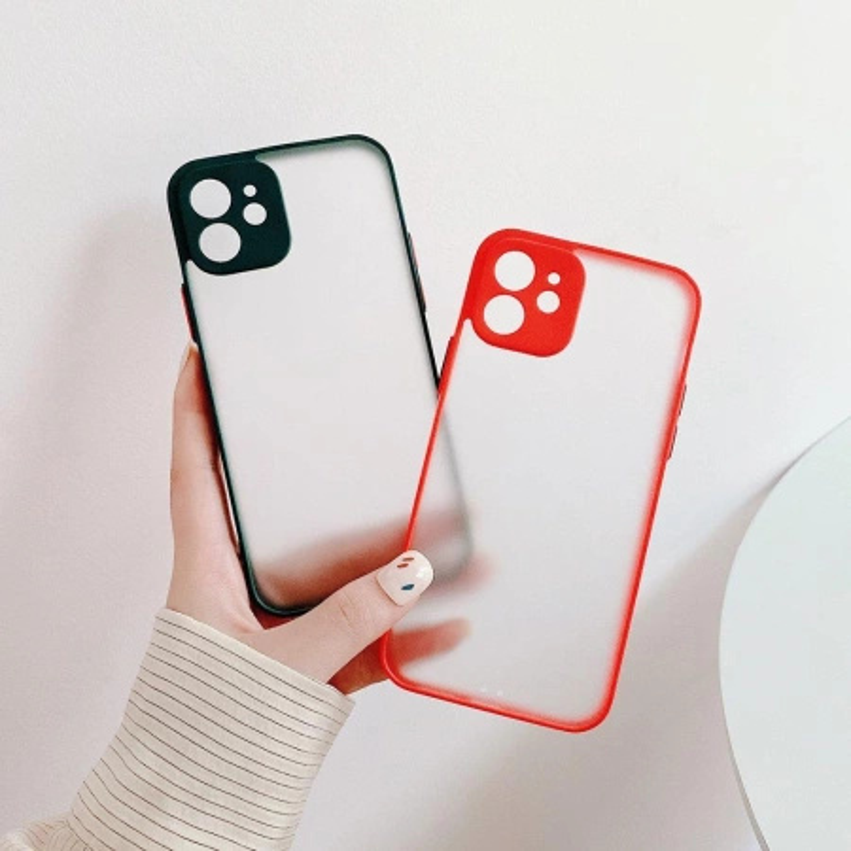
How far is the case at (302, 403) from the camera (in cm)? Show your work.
Edges: (266, 147), (363, 573)
Actual span ≈ 14.8 cm
Span in pixels = sqrt((363 - 266)^2 + (573 - 147)^2) = 437 px
Focal length ≈ 850 px
Distance = focal length * actual span / span in pixels = 850 * 14.8 / 437 = 28.8 cm
